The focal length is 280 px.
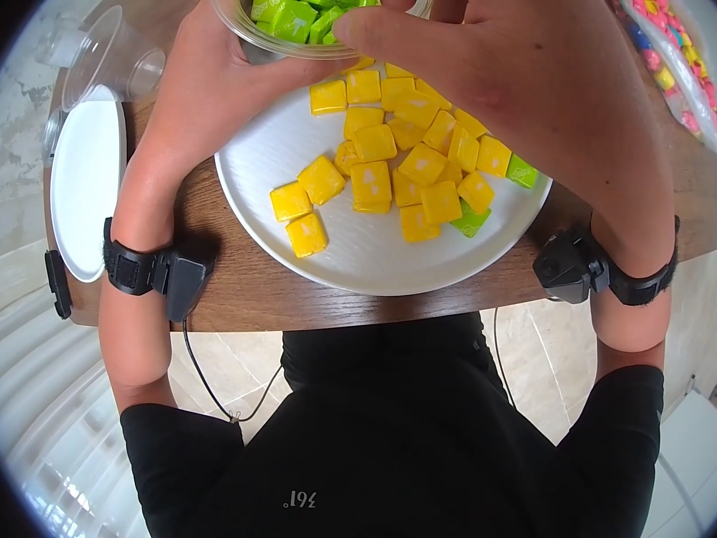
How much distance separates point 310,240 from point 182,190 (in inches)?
5.06

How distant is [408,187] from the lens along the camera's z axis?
15.8 cm

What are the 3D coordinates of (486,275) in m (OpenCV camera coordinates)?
(0.094, 0.006, 0.188)

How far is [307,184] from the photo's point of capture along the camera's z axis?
15.6 cm

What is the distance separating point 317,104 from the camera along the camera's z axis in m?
0.151

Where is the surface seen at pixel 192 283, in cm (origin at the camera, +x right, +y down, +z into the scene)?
(-12.2, 1.2, 17.5)

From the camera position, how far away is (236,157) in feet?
0.543

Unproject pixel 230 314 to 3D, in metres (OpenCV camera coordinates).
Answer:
(-0.110, 0.039, 0.216)

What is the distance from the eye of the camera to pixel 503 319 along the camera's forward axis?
96.6cm

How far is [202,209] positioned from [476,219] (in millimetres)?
202

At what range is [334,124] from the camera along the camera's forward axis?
0.519 ft

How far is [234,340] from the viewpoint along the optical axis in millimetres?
1124

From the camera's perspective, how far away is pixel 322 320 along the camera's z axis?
8.27 inches

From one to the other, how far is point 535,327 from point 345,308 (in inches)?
42.38

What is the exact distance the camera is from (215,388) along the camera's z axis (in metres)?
1.174
